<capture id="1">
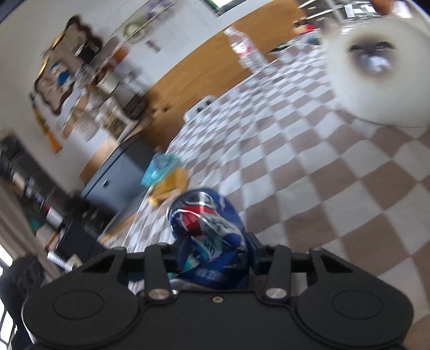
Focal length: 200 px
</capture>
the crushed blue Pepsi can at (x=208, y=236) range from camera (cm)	11.6
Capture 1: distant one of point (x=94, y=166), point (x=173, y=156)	point (x=94, y=166)
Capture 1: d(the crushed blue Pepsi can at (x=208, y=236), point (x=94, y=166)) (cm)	214.6
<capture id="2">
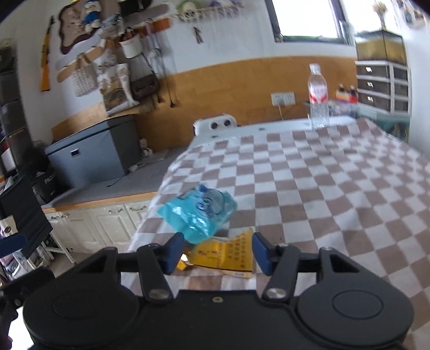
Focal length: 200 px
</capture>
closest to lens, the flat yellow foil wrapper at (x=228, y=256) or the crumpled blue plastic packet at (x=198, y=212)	flat yellow foil wrapper
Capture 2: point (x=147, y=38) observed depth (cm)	104.6
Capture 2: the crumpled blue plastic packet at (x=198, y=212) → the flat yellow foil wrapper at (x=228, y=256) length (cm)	6.4
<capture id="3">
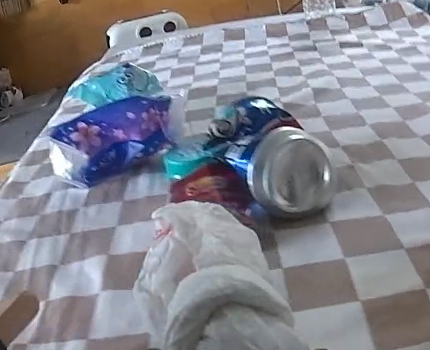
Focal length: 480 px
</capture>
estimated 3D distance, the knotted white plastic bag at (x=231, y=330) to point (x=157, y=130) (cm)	30.8
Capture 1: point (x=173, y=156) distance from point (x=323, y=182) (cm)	31.7
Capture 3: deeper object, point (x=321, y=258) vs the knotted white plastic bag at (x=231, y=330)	point (x=321, y=258)
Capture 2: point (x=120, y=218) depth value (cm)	110.1
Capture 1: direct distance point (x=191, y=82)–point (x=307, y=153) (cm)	140.6
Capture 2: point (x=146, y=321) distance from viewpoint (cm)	4.3
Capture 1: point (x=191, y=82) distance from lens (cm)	134.9
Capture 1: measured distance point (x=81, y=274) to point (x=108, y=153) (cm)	198.1
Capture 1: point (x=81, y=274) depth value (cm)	5.7
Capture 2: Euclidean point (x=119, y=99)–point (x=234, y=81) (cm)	81.3
